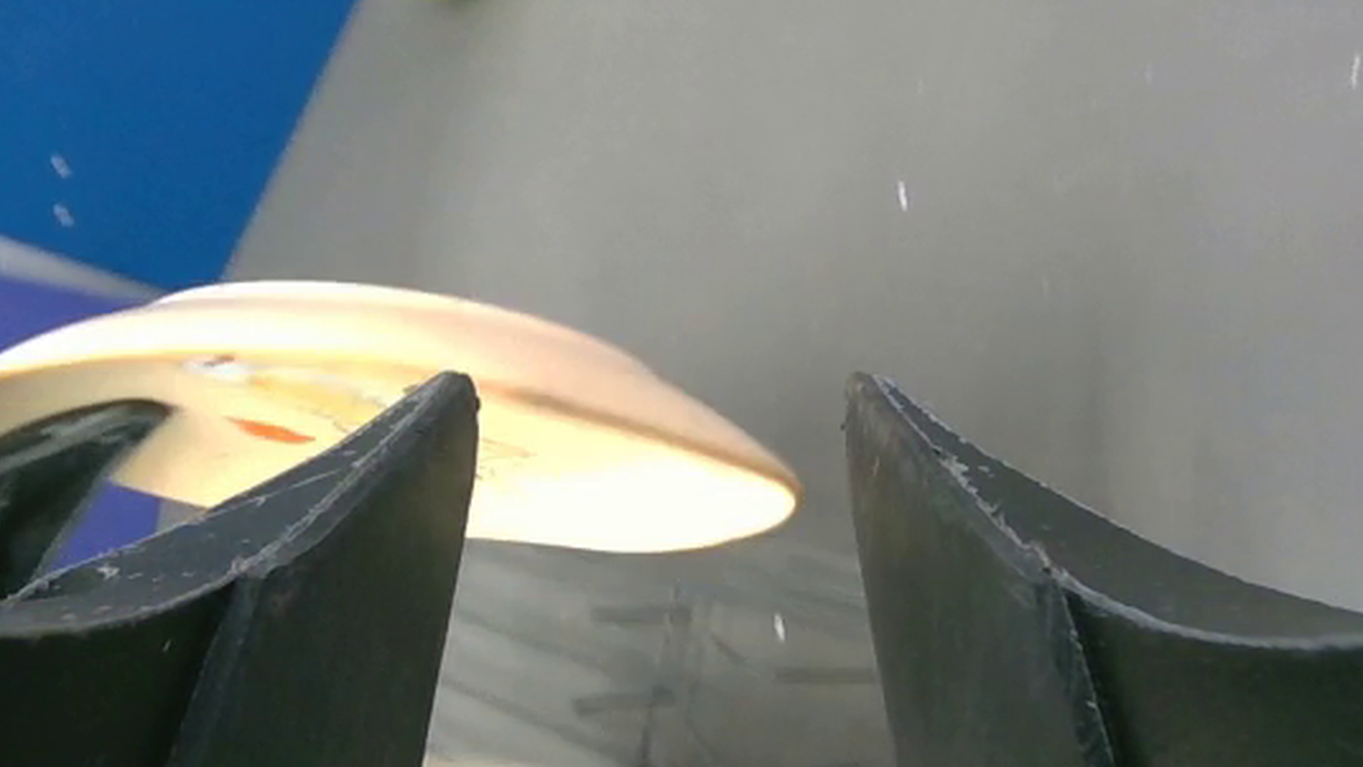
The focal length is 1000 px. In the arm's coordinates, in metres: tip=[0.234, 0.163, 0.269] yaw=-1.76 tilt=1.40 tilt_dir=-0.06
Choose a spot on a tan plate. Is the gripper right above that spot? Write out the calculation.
Tan plate: at (599, 431)
Where the gripper would land: (1119, 607)
Gap right in the picture ~ -0.040 m
Gap up in the picture ~ 0.011 m
Picture right, in the arm's axes = (cos(yaw), sin(yaw)) = (cos(-1.76), sin(-1.76)) = (-0.188, -0.982)
Picture up, in the arm's axes = (-sin(yaw), cos(yaw)) = (0.982, -0.188)
Move = gap right * picture right + gap up * picture up = -0.040 * (-0.188, -0.982) + 0.011 * (0.982, -0.188) = (0.018, 0.037) m
New position = tip + move = (0.234, 0.163) + (0.018, 0.037) = (0.252, 0.200) m
Length of the move = sqrt(0.018**2 + 0.037**2) = 0.041 m
Lined up (within 0.02 m)? 0.041 >= 0.02, so no
